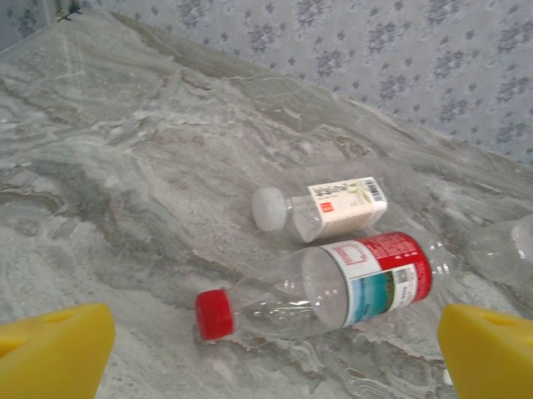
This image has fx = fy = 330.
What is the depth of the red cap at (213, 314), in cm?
21.8
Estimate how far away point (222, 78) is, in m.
0.47
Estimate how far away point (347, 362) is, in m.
0.26
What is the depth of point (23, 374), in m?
0.06
